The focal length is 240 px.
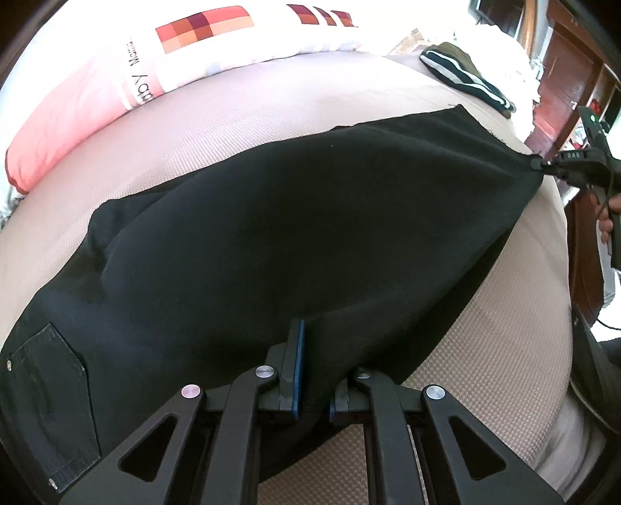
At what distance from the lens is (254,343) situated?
117 mm

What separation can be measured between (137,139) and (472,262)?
0.393 meters

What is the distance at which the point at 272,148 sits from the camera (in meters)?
0.177

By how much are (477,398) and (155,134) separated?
1.377 ft

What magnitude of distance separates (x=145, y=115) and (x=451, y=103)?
1.799 ft

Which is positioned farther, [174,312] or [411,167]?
[411,167]

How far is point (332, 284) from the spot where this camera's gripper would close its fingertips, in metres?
0.026

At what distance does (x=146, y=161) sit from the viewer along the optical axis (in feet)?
0.662

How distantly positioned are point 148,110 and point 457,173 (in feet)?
1.460

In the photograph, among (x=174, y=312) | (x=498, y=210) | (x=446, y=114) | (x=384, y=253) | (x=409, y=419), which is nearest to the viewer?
(x=409, y=419)

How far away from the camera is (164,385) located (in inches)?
4.09

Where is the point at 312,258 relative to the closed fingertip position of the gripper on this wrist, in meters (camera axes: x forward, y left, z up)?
(0.010, -0.001, 0.037)

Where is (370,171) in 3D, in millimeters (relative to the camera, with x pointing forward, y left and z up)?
(172, -45, 70)

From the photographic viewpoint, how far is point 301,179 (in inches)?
6.45

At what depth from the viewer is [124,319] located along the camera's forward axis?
0.378 feet

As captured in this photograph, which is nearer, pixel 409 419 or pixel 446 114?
pixel 409 419

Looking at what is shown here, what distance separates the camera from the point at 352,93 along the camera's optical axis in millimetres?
288

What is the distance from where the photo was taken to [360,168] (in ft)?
0.566

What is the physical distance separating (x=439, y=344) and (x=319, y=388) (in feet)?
0.310

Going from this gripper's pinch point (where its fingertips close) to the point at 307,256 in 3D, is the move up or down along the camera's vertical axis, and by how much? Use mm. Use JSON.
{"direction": "up", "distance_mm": 38}

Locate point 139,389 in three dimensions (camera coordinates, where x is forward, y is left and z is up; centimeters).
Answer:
(9.9, 10.2, -7.6)

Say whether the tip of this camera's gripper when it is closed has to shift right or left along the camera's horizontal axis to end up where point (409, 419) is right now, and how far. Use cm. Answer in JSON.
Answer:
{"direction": "right", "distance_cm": 3.2}

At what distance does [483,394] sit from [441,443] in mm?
119

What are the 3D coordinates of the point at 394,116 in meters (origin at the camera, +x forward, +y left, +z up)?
(0.263, -0.111, 0.196)

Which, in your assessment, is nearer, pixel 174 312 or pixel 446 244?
pixel 174 312

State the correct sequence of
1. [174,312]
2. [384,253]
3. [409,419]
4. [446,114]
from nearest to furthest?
[409,419]
[174,312]
[384,253]
[446,114]

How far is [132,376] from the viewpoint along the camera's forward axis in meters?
0.102
